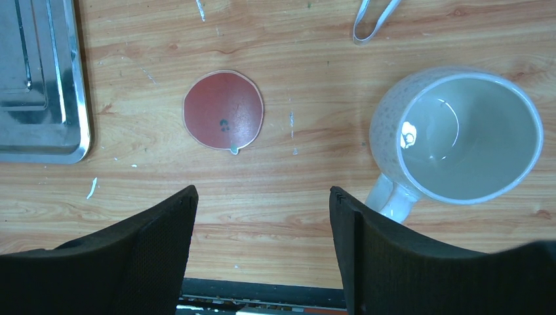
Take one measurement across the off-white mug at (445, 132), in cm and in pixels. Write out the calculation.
Real span: about 8.8 cm
Opposite edges: (430, 68), (463, 204)
Apparent span = sqrt((463 - 430)^2 + (204 - 68)^2) = 140 px
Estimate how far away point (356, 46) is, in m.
0.25
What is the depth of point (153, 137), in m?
0.31
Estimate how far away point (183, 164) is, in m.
0.31
